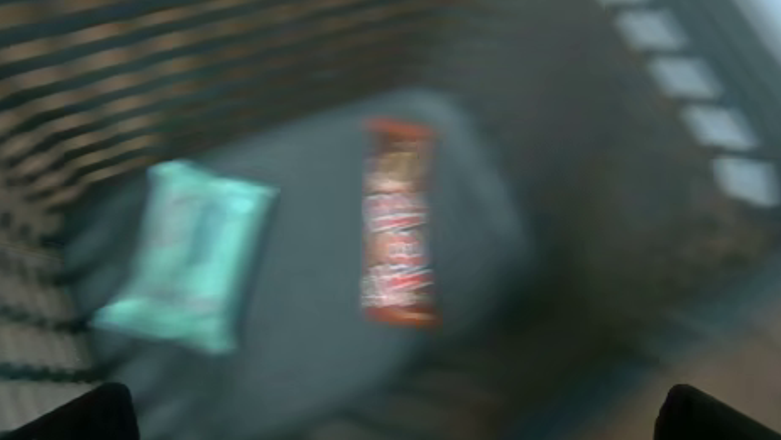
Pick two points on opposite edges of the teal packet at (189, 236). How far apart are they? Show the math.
Actual size ≈ 13.1 cm
Edges: (162, 339), (207, 171)
Size in pixels = √((207 − 162)² + (339 − 171)²) = 174 px
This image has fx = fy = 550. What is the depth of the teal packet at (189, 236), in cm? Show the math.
Depth = focal length × actual size ÷ size in pixels = 550 × 13.1 ÷ 174 = 41.4 cm
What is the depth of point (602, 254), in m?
0.39
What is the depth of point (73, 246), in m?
0.40
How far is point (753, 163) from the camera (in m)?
0.28
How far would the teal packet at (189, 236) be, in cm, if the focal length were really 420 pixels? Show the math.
Depth = focal length × actual size ÷ size in pixels = 420 × 13.1 ÷ 174 = 31.6 cm
